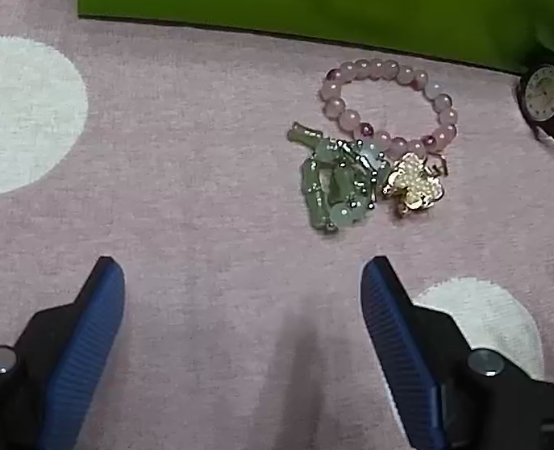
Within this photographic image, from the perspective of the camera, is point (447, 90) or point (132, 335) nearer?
point (132, 335)

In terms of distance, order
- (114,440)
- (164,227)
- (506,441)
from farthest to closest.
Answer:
(164,227), (114,440), (506,441)

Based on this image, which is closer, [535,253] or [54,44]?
[54,44]

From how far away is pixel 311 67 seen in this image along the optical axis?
19.7 centimetres

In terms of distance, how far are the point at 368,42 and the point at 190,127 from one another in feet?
0.307

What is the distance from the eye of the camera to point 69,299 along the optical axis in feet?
0.442

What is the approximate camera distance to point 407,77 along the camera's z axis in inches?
8.14

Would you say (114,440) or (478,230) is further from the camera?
(478,230)

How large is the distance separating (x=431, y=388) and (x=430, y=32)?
0.174m

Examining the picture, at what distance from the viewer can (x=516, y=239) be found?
19.1cm

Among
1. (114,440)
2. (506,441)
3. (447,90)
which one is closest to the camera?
(506,441)

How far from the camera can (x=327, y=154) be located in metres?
0.176

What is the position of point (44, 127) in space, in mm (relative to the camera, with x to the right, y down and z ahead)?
(-79, -31, 153)

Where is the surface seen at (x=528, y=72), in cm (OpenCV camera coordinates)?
(13.2, -7.3, 22.4)

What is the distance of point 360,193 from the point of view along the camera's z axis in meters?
0.174

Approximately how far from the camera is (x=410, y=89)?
21.0cm

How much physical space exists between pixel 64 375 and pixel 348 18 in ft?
0.570

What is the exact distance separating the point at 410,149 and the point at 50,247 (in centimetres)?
13.6

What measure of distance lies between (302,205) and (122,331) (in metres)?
0.073

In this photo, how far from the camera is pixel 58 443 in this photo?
7.1cm

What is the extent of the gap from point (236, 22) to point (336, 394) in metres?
0.145

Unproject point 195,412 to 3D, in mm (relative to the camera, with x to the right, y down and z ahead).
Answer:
(-22, 54, 133)

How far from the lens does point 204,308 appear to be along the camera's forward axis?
0.146m
